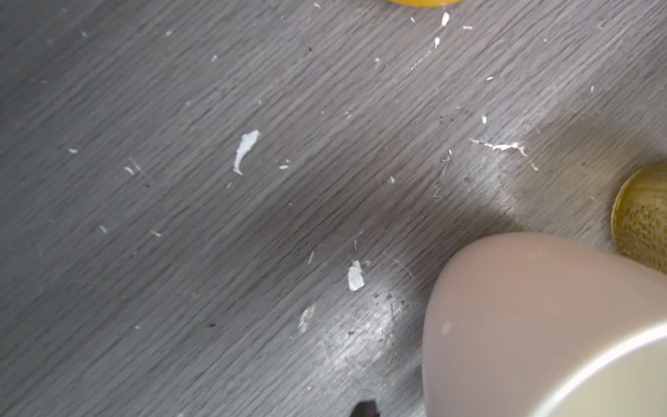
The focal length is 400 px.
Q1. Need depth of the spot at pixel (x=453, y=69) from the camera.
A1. approx. 147mm

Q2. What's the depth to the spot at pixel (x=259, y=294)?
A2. approx. 164mm

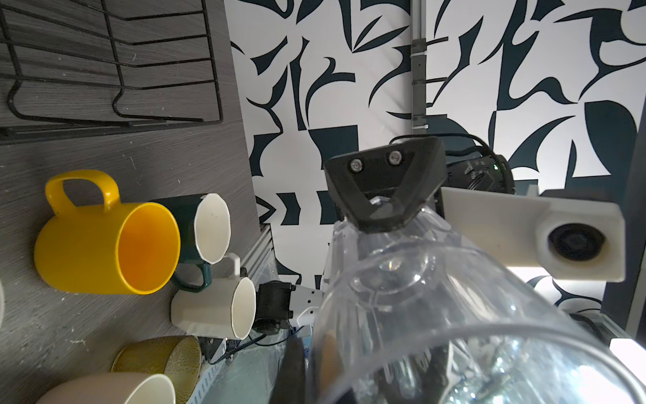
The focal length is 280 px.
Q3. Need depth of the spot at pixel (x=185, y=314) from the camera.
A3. approx. 409mm

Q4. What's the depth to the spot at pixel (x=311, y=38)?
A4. approx. 693mm

